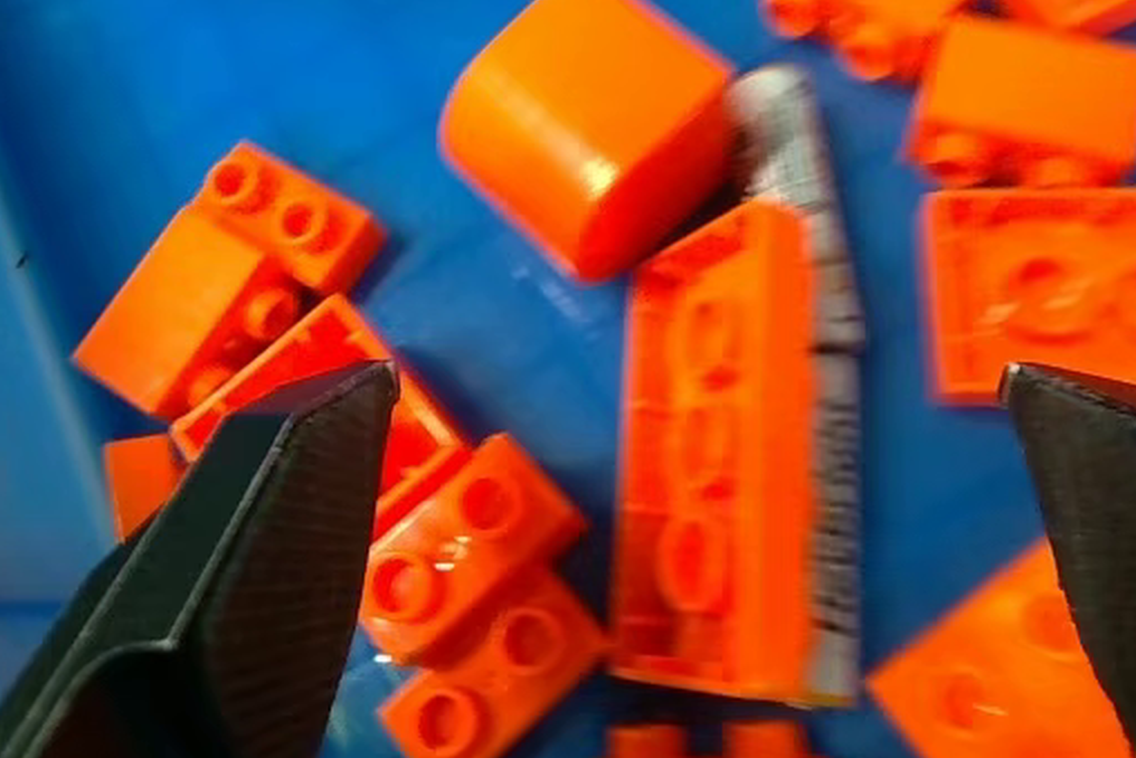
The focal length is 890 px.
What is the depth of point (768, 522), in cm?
11.2
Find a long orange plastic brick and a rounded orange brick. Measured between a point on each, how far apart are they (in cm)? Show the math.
Long orange plastic brick: at (723, 457), depth ~ 11.9 cm
Rounded orange brick: at (587, 117), depth ~ 12.8 cm
Offset in the image plane ~ 5.1 cm
Depth offset = 12.8 - 11.9 = 0.9 cm
Distance = sqrt(offset in the image plane**2 + depth offset**2) = sqrt(5.1**2 + 0.9**2) = 5.2 cm
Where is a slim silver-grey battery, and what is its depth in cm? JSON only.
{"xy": [824, 365], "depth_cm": 12.5}
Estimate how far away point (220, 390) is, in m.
0.135
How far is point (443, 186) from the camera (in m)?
0.156
